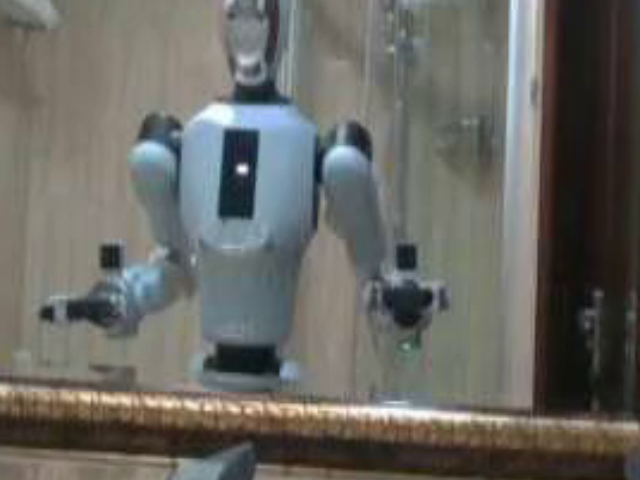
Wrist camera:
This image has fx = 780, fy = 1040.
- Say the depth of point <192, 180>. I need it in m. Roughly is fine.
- 1.6m
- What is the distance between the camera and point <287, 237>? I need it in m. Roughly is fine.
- 1.6m
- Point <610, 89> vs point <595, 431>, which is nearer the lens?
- point <595, 431>
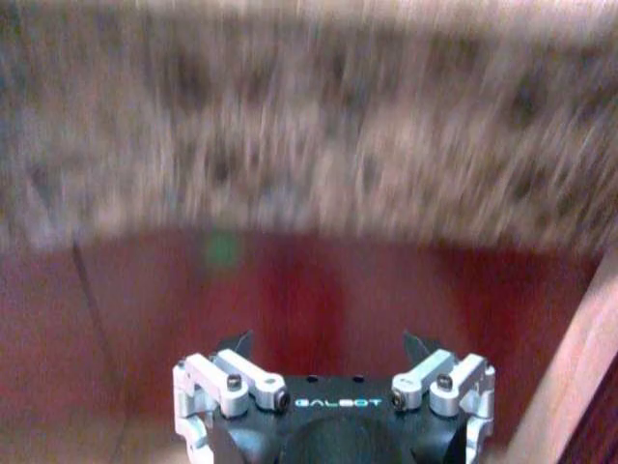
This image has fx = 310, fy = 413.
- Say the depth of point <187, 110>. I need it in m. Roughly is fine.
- 0.3m
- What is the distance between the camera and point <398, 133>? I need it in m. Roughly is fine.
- 0.3m
